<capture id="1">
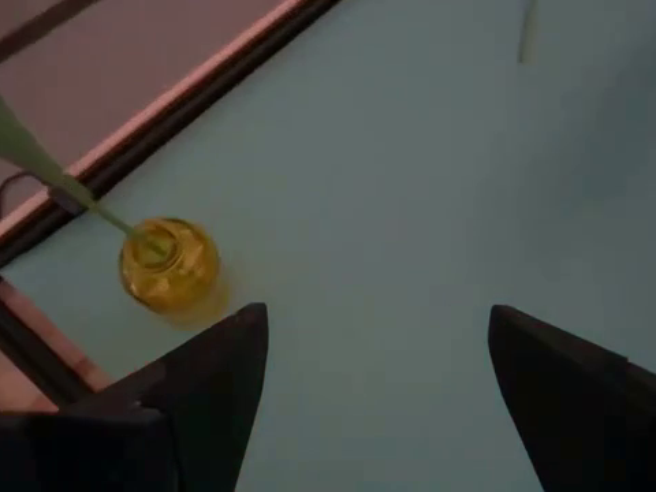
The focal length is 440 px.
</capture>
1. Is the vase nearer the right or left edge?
left
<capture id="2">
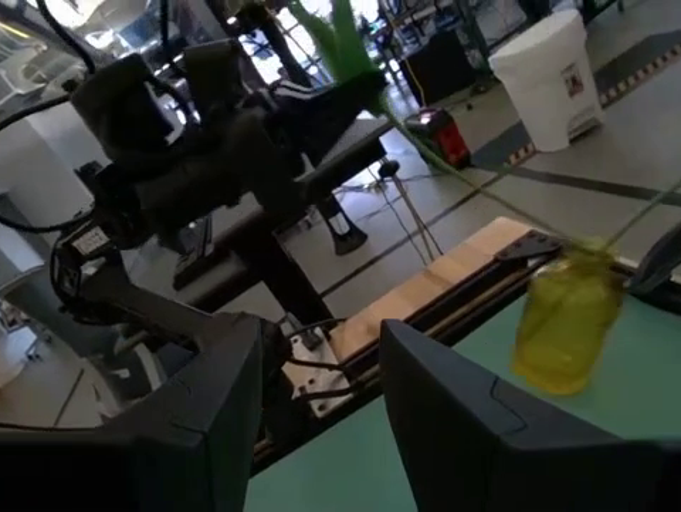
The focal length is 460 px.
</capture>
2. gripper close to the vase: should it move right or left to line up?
right
